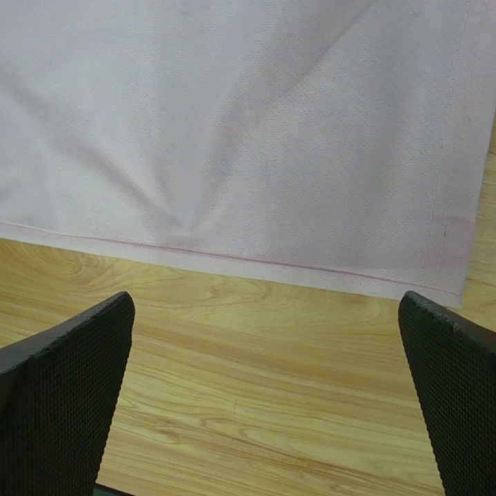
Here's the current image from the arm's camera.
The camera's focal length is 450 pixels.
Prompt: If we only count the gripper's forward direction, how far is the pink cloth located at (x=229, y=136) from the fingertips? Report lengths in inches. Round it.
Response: Approximately 4 in

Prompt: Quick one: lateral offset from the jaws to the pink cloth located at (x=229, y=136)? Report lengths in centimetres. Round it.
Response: Left by 2 cm

